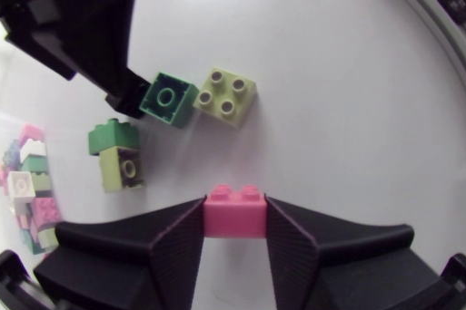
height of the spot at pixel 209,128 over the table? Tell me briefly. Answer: Relative to the table, the height of the spot at pixel 209,128 is 0.000 m.
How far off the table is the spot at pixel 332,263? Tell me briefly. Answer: Relative to the table, the height of the spot at pixel 332,263 is 0.093 m.
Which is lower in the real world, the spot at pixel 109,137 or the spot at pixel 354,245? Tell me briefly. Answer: The one that's lower is the spot at pixel 109,137.
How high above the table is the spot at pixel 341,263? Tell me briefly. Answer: Relative to the table, the height of the spot at pixel 341,263 is 0.093 m.
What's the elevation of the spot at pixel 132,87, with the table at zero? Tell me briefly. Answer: Relative to the table, the height of the spot at pixel 132,87 is 0.029 m.
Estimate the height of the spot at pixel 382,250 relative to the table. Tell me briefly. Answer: Relative to the table, the height of the spot at pixel 382,250 is 0.093 m.
